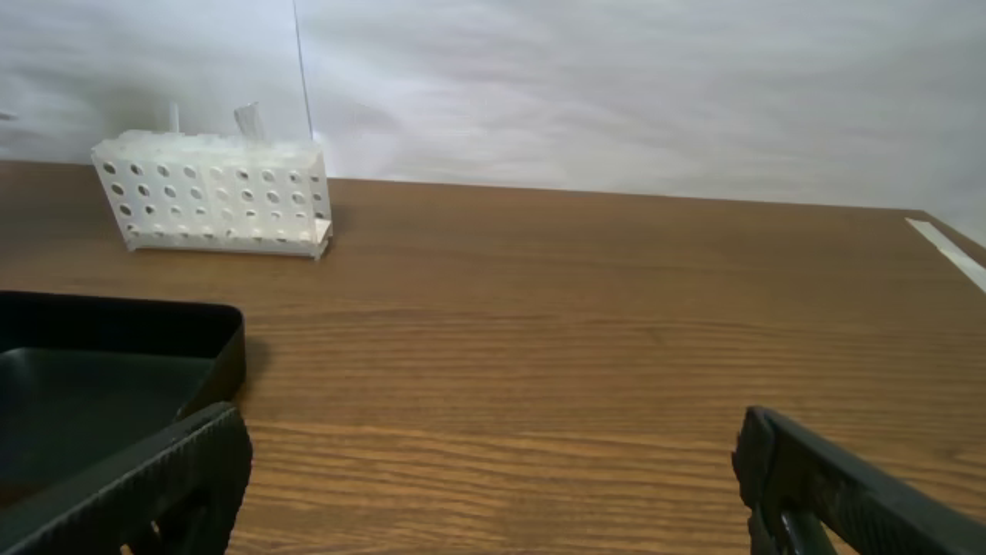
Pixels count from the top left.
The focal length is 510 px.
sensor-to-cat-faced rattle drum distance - Not found
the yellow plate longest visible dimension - Not in the image
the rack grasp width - 10cm
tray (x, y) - (107, 378)
